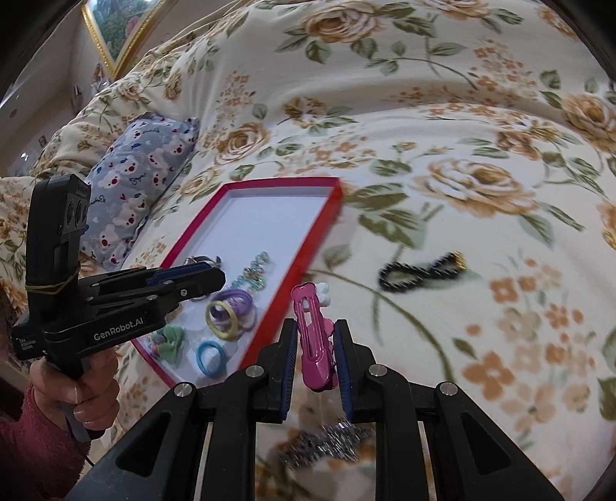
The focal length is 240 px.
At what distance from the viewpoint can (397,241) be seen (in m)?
0.228

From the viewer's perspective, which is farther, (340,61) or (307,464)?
(340,61)

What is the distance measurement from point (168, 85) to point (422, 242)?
954mm

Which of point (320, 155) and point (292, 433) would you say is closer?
point (292, 433)

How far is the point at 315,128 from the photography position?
45.5 centimetres

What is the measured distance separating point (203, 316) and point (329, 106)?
0.477m

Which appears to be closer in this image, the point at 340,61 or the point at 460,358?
the point at 460,358

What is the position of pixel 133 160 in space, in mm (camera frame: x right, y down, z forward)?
(-528, -306, 501)

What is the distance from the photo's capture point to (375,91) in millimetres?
377

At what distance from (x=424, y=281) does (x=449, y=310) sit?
35mm

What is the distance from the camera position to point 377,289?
20.1cm

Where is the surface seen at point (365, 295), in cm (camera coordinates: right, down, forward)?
(4.6, 2.7, 20.1)

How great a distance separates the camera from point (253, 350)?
0.578 ft

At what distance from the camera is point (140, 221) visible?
1.823 ft

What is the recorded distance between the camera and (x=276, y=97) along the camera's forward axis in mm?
455

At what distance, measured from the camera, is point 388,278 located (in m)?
0.204

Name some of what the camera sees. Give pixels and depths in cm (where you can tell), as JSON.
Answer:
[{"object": "blue patterned pillow", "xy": [142, 173], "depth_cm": 52.6}, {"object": "tray", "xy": [331, 196], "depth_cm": 25.9}, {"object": "silvery chain", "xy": [327, 443]}, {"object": "black bead bracelet", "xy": [420, 274]}, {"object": "red sleeve", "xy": [40, 454]}, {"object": "pink hair clip", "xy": [313, 338], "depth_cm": 11.0}]

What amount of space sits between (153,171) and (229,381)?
0.737 meters
